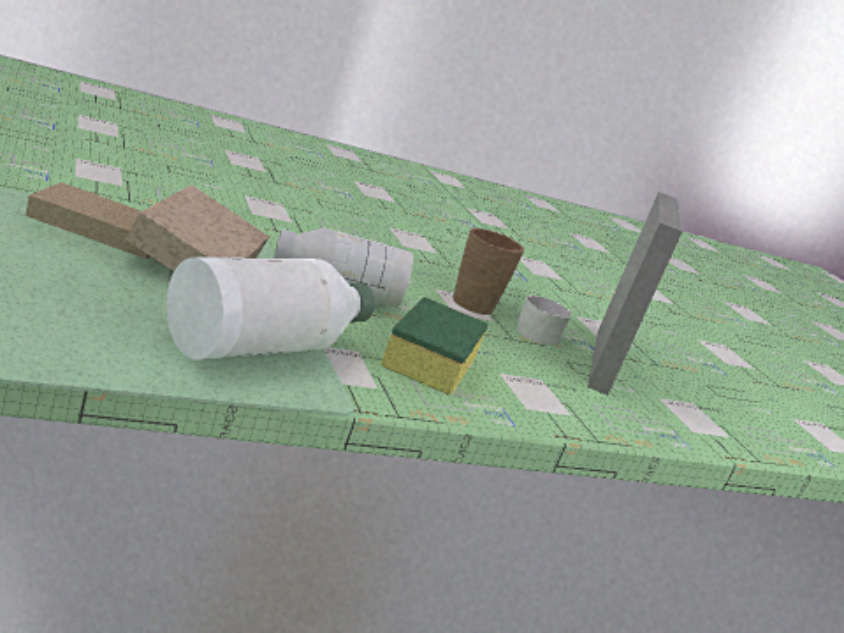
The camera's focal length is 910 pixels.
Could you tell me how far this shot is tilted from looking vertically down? approx. 70°
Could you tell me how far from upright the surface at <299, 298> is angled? approx. 37°
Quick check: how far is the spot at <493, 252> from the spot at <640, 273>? approx. 15.1 centimeters
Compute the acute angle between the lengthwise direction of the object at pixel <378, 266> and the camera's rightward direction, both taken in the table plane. approx. 6°
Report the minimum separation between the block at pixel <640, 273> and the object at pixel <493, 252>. approx. 10.0 centimeters
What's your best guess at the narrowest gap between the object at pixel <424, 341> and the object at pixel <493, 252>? approx. 10.4 centimeters
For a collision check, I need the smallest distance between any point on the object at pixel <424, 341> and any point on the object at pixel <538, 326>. approx. 10.4 centimeters
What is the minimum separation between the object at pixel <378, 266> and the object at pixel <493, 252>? approx. 7.2 centimeters
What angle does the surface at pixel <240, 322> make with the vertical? approx. 11°
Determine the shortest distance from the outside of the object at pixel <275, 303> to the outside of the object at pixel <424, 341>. approx. 2.0 centimeters
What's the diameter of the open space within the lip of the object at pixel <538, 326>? approx. 4.4 centimeters
